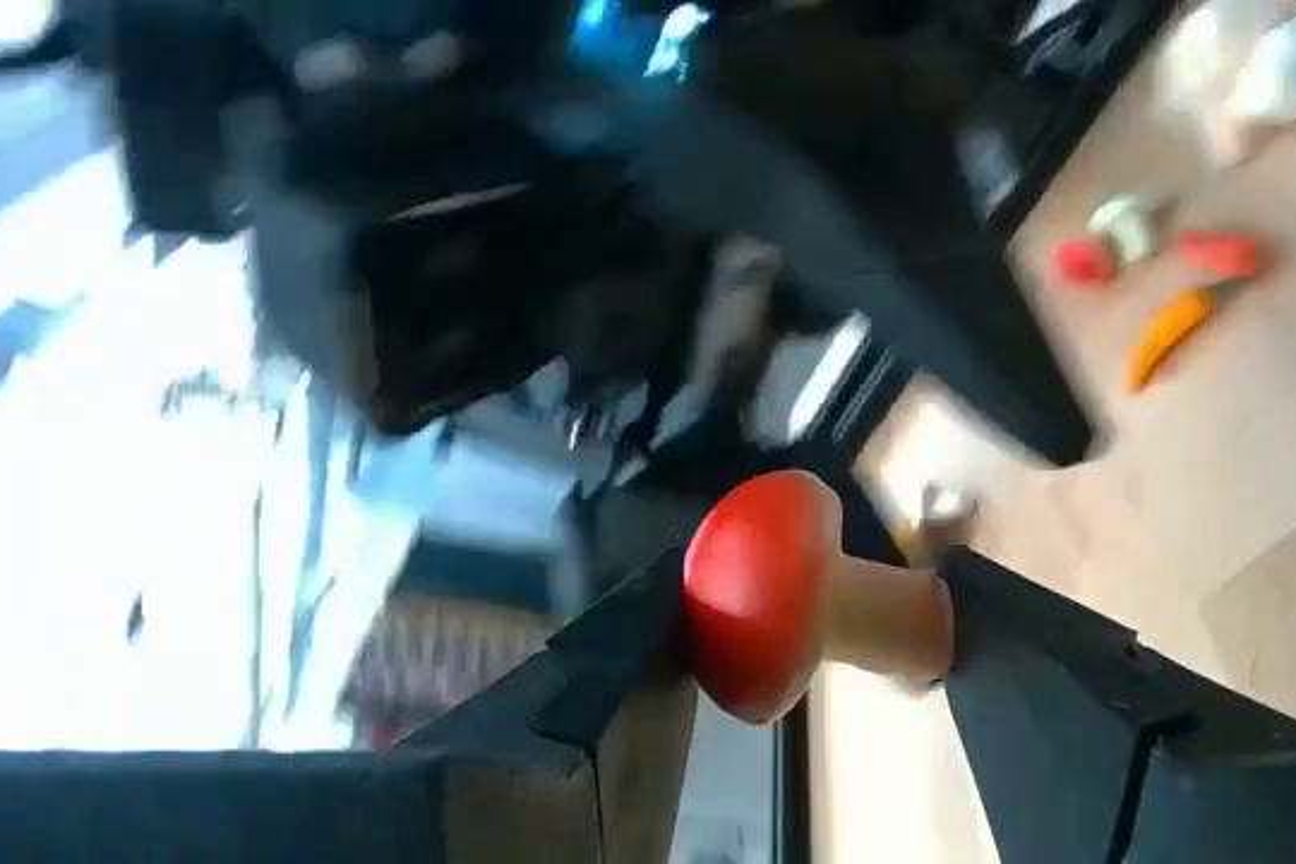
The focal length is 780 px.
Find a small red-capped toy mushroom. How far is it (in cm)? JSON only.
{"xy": [790, 603], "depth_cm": 8.7}
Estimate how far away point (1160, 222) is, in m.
0.355
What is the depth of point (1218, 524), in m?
0.274
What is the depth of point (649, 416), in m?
0.179
